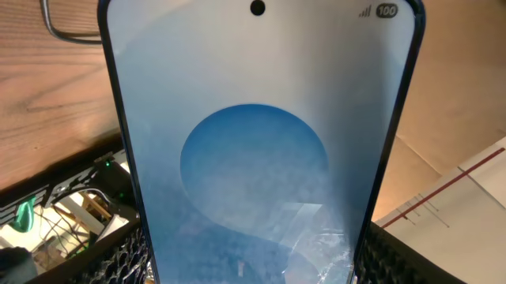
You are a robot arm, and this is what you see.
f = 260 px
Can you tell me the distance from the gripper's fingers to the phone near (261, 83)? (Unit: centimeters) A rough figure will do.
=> I'd put it at 6 centimeters.
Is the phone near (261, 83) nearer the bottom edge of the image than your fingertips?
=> No.
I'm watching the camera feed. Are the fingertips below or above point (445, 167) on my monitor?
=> The fingertips appear below point (445, 167) in the picture.
